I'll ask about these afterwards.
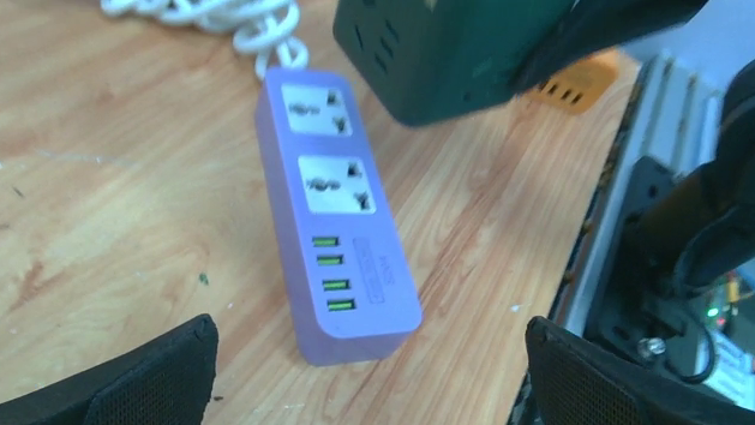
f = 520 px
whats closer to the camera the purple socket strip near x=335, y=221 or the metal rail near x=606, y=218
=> The purple socket strip
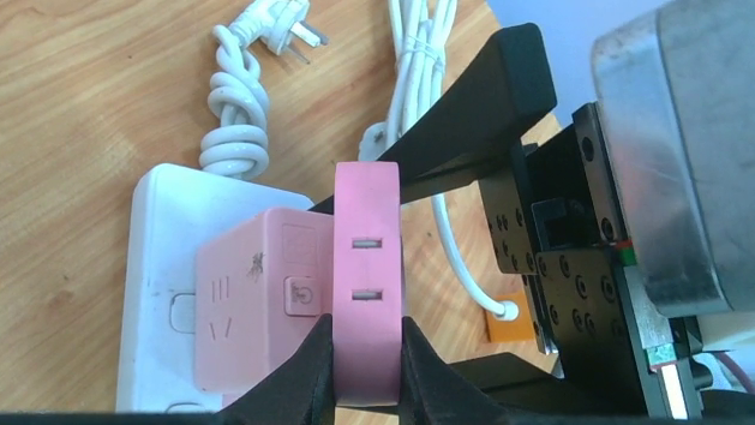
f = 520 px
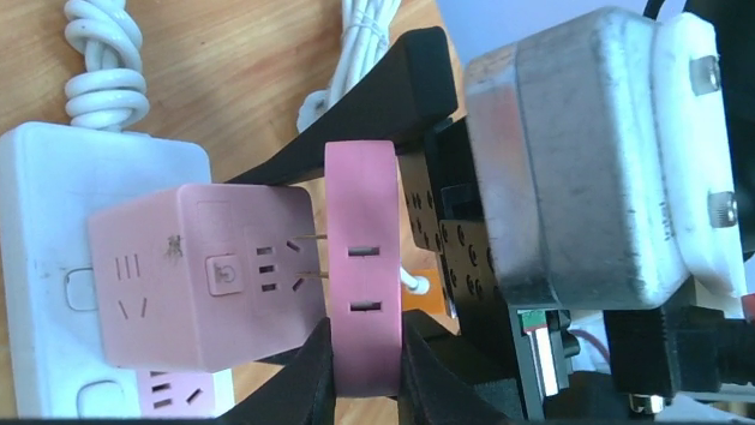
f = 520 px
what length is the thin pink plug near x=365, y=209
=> ~60 mm
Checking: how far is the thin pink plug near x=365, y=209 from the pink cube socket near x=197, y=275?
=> ~66 mm
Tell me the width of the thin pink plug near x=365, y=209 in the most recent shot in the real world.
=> ~16 mm
